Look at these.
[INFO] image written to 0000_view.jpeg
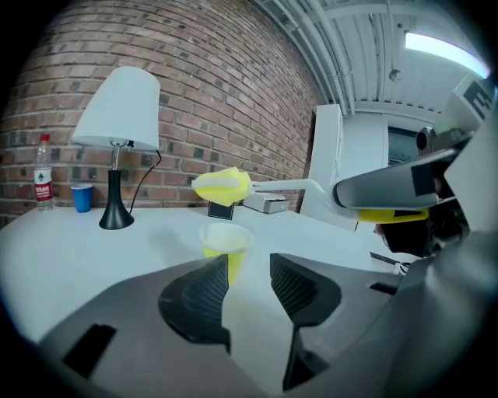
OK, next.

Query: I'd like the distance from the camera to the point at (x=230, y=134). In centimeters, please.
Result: 53.4 cm
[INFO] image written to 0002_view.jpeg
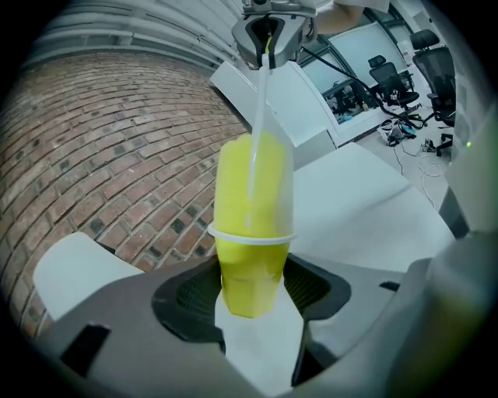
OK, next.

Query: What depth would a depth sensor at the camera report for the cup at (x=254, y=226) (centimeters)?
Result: 6.7 cm
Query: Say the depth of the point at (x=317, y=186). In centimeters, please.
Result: 42.3 cm
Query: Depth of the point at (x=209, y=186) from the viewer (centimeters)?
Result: 53.2 cm
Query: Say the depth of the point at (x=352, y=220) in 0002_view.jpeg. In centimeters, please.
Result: 22.6 cm
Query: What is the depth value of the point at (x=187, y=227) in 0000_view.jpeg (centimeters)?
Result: 29.9 cm
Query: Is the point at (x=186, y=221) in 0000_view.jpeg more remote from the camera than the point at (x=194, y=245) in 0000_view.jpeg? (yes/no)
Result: yes
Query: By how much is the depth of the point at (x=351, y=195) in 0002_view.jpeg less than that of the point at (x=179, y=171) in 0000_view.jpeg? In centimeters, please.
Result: 14.0 cm
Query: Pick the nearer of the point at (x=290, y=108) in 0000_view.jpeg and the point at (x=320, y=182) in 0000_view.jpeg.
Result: the point at (x=290, y=108) in 0000_view.jpeg
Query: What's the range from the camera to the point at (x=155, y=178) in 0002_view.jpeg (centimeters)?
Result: 35.8 cm
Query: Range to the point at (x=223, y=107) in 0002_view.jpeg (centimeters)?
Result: 97.9 cm
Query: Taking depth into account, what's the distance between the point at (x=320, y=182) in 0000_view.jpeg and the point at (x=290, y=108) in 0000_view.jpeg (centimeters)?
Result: 75.7 cm
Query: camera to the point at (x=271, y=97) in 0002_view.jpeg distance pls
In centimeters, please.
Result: 172.1 cm
